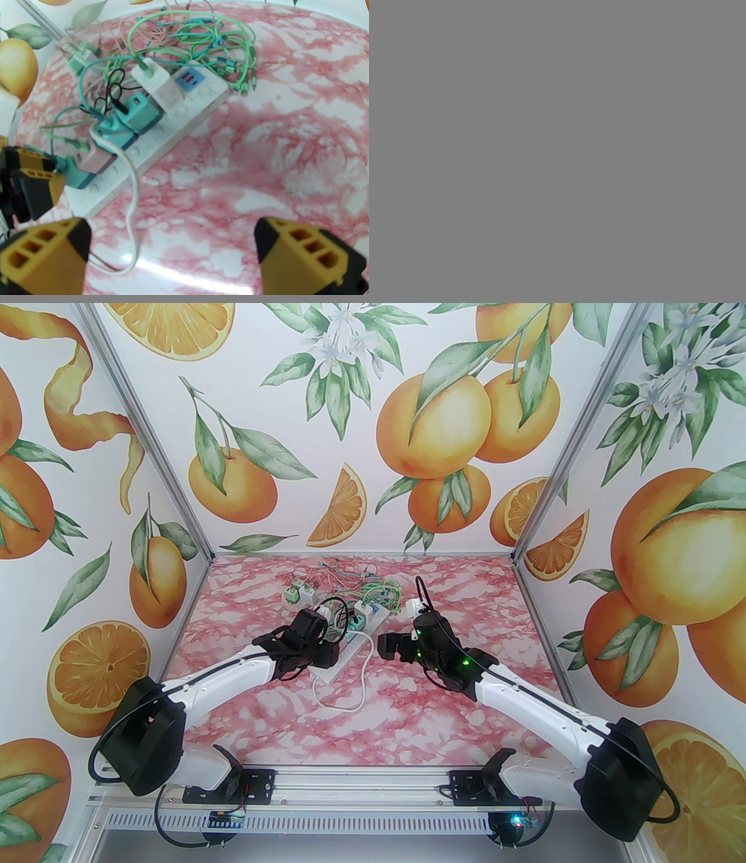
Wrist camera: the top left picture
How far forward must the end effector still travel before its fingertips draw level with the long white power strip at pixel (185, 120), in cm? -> Estimated 17.0 cm.
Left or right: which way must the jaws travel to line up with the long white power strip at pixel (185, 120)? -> Right, judging by the image.
